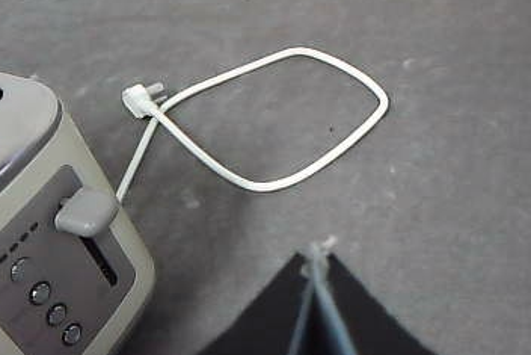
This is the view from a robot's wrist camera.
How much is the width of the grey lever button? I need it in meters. 0.031
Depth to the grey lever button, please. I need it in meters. 0.382
